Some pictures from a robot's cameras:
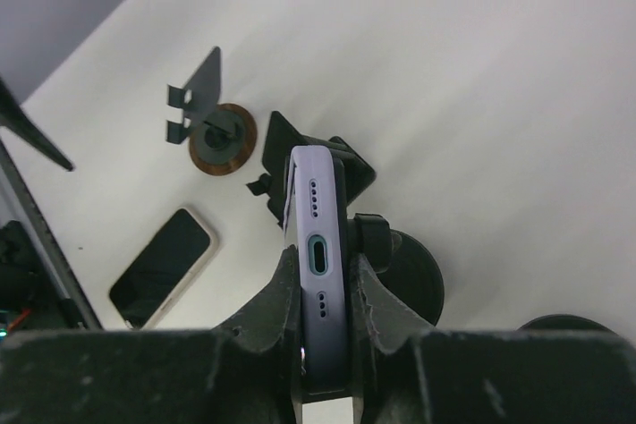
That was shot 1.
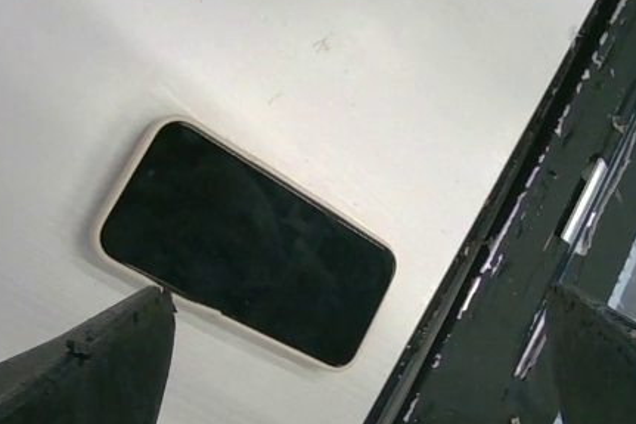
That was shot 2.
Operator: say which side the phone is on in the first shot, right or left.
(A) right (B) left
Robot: (B)
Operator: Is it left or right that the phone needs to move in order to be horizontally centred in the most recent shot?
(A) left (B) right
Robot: (B)
